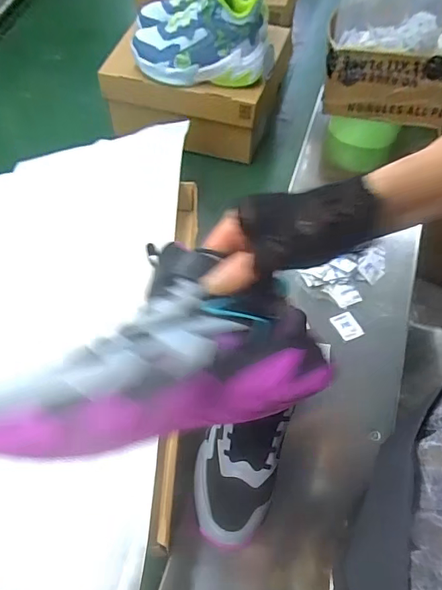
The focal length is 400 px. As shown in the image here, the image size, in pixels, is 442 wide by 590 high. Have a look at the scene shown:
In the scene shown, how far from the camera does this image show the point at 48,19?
120.1cm

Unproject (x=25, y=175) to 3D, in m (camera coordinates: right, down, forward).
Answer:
(-0.316, -0.165, 0.707)

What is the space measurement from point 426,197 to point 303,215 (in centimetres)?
9.6

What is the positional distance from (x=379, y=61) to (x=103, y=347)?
745 mm

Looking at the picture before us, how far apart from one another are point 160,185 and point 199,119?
18.3cm

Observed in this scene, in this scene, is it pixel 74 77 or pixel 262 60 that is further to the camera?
pixel 74 77

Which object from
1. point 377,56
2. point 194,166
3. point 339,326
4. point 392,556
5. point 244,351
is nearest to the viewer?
point 392,556

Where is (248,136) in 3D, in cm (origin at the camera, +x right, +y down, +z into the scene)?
(4.4, -26.1, 89.1)

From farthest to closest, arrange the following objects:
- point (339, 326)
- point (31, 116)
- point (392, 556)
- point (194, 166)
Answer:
point (31, 116) > point (194, 166) > point (339, 326) > point (392, 556)

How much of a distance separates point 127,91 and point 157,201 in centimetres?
25.3

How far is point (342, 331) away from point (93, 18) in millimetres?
1152

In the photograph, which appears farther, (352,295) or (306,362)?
(352,295)

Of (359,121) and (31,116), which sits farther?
(31,116)

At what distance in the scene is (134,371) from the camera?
242mm

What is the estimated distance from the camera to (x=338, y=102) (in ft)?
2.858

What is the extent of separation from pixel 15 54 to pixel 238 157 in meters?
0.598

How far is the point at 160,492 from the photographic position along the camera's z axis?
1.249 ft

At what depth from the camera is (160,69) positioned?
863mm

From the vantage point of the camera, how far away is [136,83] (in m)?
0.888

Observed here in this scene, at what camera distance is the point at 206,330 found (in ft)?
0.937

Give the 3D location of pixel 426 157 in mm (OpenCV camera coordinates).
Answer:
(143, -83, 340)

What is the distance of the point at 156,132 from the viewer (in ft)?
2.644

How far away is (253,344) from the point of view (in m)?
0.290
